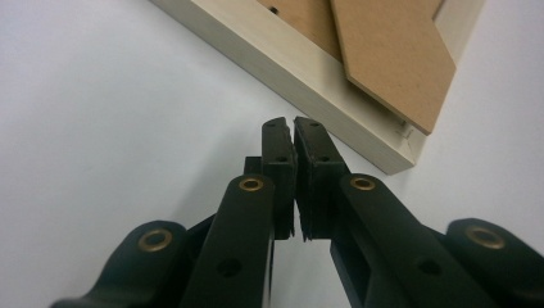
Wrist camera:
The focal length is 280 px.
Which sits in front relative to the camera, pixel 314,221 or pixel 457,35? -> pixel 314,221
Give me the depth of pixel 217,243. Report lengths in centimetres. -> 6
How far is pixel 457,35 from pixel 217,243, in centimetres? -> 22
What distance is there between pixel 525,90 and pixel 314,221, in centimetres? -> 21
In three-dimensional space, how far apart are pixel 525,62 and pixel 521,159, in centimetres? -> 9
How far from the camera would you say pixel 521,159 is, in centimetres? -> 17
